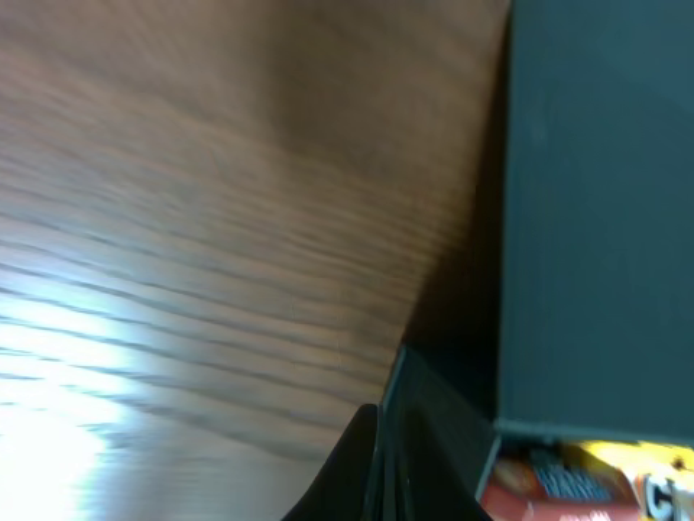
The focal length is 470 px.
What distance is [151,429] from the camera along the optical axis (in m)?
0.21

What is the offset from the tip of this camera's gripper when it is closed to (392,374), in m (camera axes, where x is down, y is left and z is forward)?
(0.023, -0.016, 0.139)

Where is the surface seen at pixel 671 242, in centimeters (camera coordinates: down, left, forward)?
(-0.9, -15.6, 21.2)

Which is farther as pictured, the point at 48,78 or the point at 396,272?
the point at 396,272

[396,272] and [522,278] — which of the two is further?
[396,272]

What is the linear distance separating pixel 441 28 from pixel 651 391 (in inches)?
7.05

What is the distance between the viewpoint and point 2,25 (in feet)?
0.53

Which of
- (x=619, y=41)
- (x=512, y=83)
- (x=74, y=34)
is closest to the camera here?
(x=74, y=34)

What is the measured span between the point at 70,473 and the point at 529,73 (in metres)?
0.26

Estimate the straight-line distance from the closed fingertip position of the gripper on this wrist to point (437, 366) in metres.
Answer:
0.12

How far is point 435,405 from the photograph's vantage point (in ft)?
0.63

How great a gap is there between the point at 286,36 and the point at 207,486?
0.657 ft

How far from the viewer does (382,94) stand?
0.20 metres

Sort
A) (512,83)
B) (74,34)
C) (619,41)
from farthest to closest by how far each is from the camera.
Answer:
1. (619,41)
2. (512,83)
3. (74,34)

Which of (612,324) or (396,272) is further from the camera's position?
(396,272)

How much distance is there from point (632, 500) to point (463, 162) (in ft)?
0.52

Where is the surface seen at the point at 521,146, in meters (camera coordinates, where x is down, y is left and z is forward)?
(-0.047, -0.072, 0.187)

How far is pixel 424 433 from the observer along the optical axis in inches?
3.02

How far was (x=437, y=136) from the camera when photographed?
211 millimetres

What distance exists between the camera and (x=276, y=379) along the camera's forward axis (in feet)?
0.72

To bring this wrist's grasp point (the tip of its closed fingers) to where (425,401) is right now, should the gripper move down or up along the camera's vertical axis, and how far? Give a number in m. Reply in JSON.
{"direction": "down", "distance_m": 0.027}

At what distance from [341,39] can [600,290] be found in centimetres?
14.8

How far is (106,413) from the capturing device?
7.93 inches

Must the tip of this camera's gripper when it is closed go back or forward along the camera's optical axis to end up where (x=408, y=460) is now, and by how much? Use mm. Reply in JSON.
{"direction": "back", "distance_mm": 28}

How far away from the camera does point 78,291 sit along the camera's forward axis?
187mm

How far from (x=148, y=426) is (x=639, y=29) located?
300 millimetres

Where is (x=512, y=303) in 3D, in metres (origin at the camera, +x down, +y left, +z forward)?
(0.016, -0.061, 0.169)
